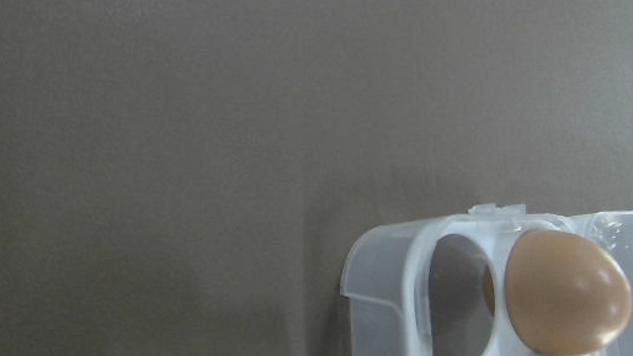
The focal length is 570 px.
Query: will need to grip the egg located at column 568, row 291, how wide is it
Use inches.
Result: 1.6
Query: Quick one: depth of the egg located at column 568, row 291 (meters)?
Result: 0.185
